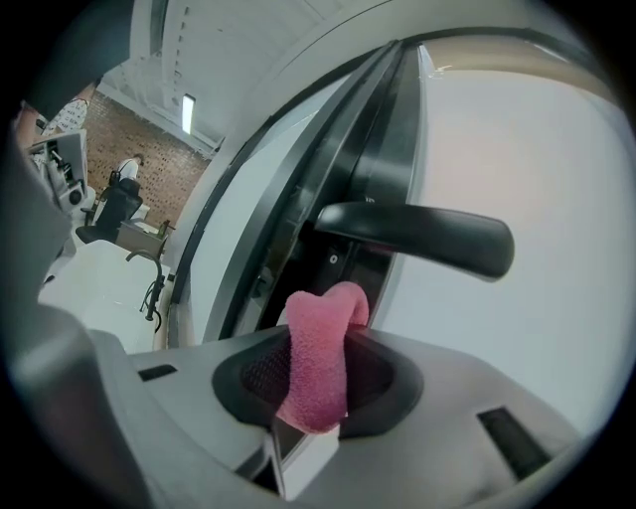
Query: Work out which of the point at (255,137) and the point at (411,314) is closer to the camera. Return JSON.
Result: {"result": "point at (411,314)"}
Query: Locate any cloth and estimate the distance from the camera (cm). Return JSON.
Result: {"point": [324, 349], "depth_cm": 9}
